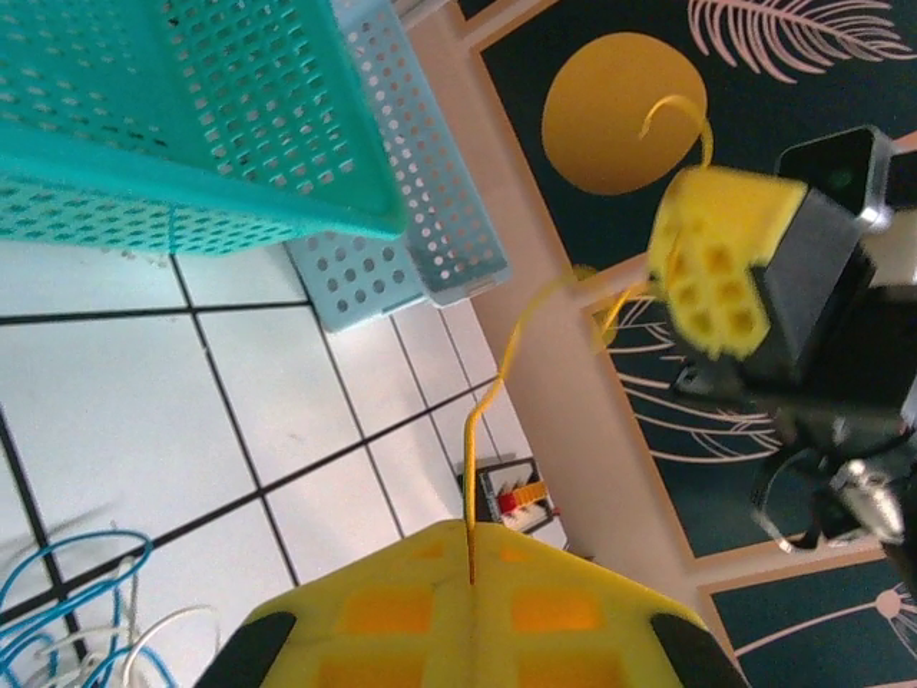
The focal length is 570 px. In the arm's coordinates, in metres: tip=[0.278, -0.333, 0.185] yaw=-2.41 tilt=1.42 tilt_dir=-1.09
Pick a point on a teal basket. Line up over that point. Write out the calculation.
Teal basket: pixel (169, 125)
Spot straight below the gripper: left of the picture
Error right in the picture ≈ -0.057 m (measured parallel to the ground, though from here the point appears right of the landing spot)
Error up in the picture ≈ 0.275 m
Picture right, in the arm's axes = (cos(yaw), sin(yaw)) = (cos(-2.41), sin(-2.41)) = (-0.744, -0.668)
Picture up, in the arm's axes = (-sin(yaw), cos(yaw)) = (0.668, -0.744)
Move = error right × picture right + error up × picture up = -0.057 × (-0.744, -0.668) + 0.275 × (0.668, -0.744) = (0.226, -0.167) m
Target = tip + move = (0.278, -0.333) + (0.226, -0.167) = (0.504, -0.500) m
Distance to move = √(0.226² + (-0.167)²) = 0.281 m
Lined up to begin with (within 0.02 m)? 0.281 ≥ 0.02, so no
